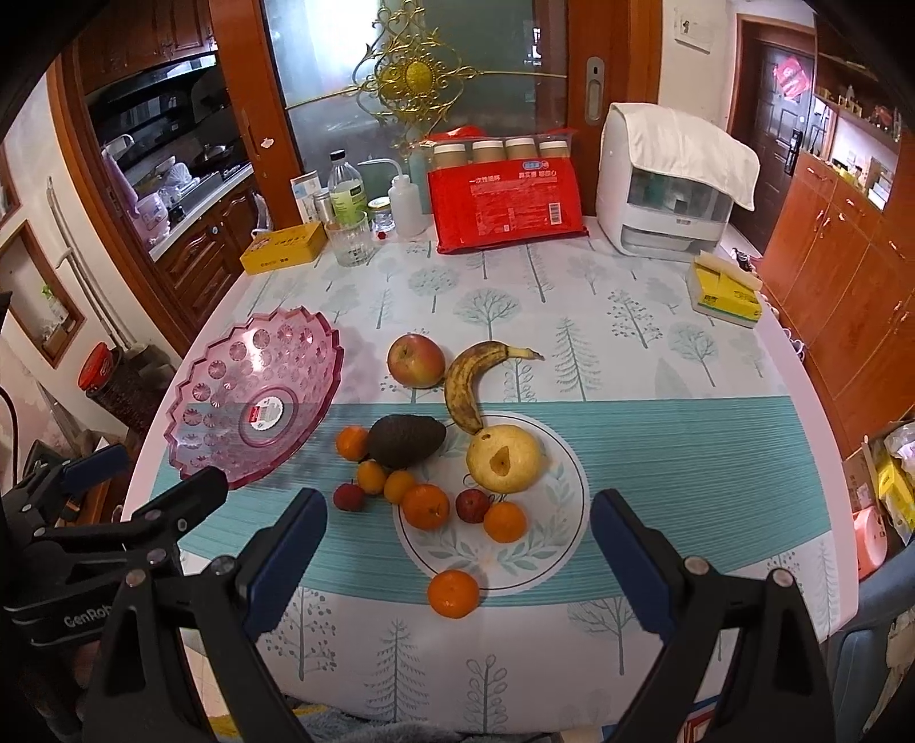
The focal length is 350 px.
Q1. In the image, should the bruised yellow pear move up or down to reach the lone orange tangerine?
A1. down

Q2. What should the robot do to move the dark avocado seen at column 405, row 440 to where the lone orange tangerine seen at column 453, row 593 is? Give the distances along the camera's left/right, up/down and forward/back. In inches, please. Round it. Use signs: + is left and down and forward.
A2. [-2, 5, -3]

Q3. Quick check: is the dark avocado more than 3 in wide? (Y/N)
A3. N.

Q4. To reach the lone orange tangerine in this image, which way should the spotted banana go vertically?
A4. down

Q5. Which is true of the red apple compared with the lone orange tangerine: it is farther from the camera, or it is closer to the camera?
A5. farther

Q6. Answer farther or closer: relative to the camera, which way must the spotted banana move to reach the lone orange tangerine?
A6. closer

